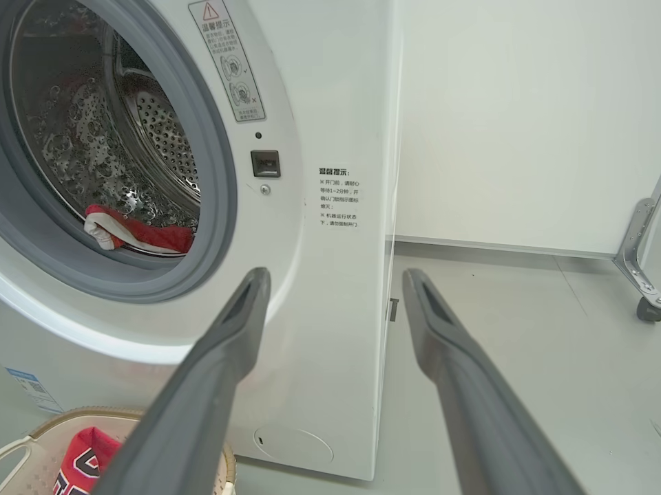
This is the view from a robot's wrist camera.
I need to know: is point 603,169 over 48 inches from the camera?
No.
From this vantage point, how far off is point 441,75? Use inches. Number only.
29.0
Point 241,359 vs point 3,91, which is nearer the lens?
point 241,359
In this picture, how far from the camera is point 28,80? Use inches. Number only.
15.7
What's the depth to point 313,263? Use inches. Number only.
11.1
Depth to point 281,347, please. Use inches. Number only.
13.5
